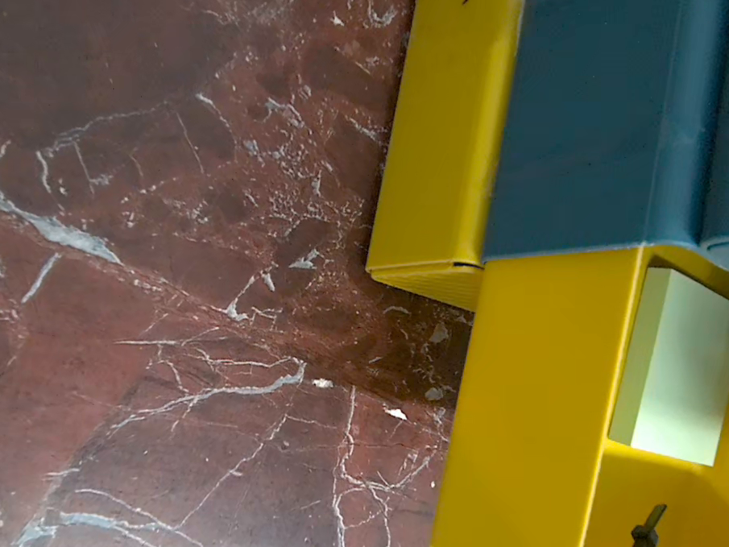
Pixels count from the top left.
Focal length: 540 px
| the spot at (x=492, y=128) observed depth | 9.0 in |
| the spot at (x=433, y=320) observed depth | 12.2 in |
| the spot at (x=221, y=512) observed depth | 9.1 in |
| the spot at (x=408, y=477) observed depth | 11.6 in |
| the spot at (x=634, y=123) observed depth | 7.0 in |
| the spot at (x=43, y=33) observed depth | 7.9 in |
